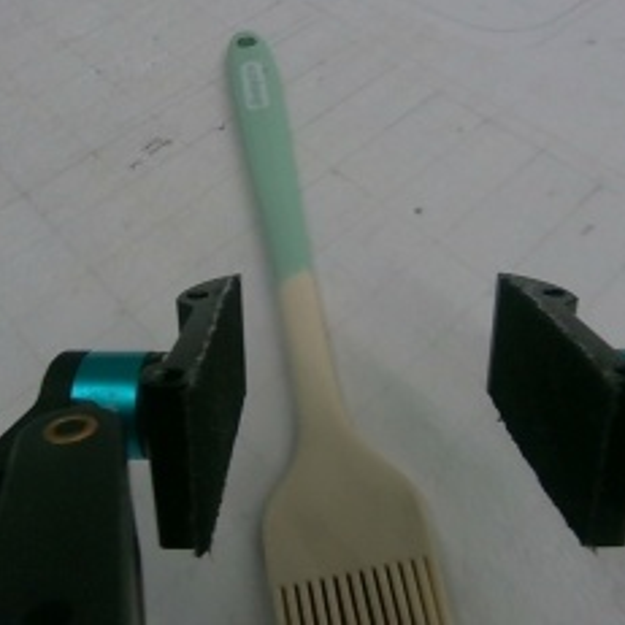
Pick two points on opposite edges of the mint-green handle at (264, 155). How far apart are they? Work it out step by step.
True size ≈ 1.3 cm
Edge pixels: (247, 159), (289, 151)
Size in the image = √((289 - 247)² + (159 - 151)²) = 43 px
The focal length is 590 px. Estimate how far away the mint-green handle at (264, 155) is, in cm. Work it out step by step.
Depth = focal length × true size / size in the image = 590 × 1.3 / 43 = 17.8 cm
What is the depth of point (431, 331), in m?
0.14
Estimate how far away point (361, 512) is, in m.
0.11
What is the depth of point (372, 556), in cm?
10.8
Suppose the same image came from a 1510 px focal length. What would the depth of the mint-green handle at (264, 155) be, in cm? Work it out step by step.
Depth = focal length × true size / size in the image = 1510 × 1.3 / 43 = 45.7 cm
